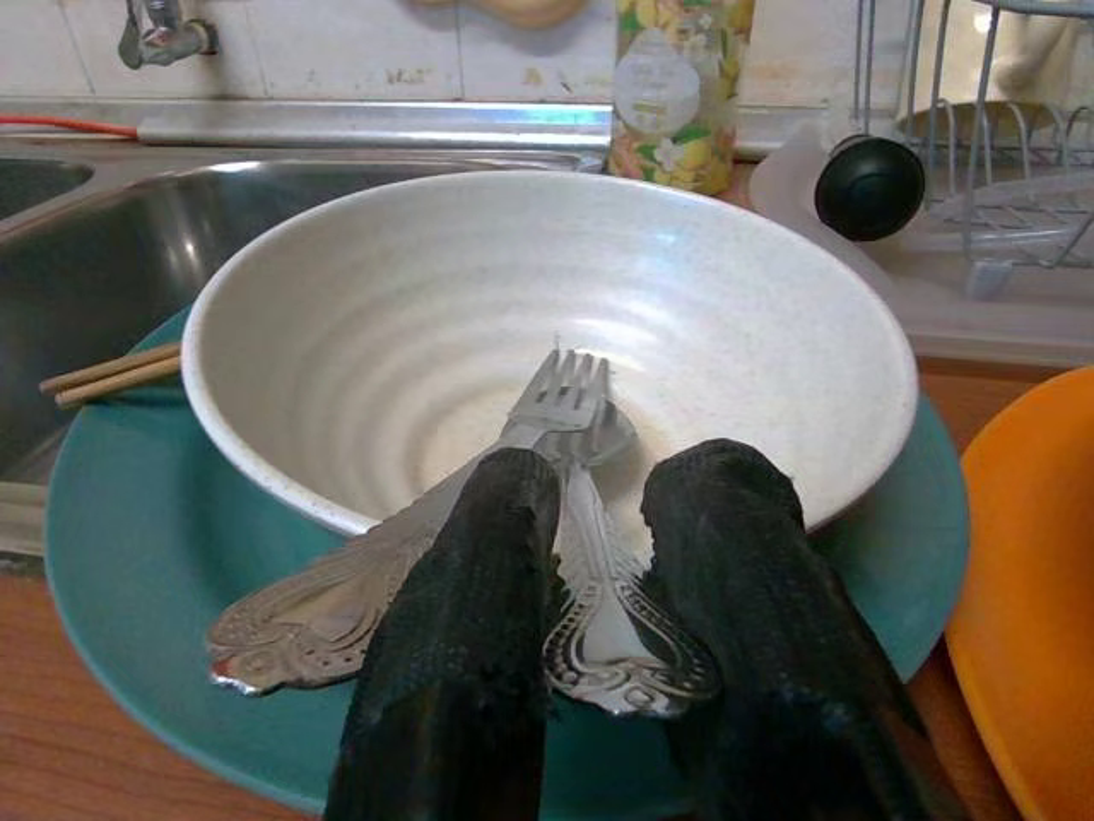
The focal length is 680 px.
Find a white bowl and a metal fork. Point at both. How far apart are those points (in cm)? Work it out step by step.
White bowl: pixel (363, 349), depth ≈ 20.6 cm
Metal fork: pixel (301, 631), depth ≈ 8.4 cm
Offset across the image ≈ 5.0 cm
Depth offset = 20.6 - 8.4 = 12.2 cm
Straight-line distance = sqrt(offset across the image^2 + depth offset^2) = sqrt(5.0^2 + 12.2^2) = 13.2 cm
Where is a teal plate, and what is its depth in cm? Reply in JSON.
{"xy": [161, 534], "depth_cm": 17.0}
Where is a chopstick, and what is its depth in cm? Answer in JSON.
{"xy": [134, 368], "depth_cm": 19.1}
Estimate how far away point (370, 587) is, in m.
0.094
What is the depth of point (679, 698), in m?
0.066
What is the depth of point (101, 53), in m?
0.638
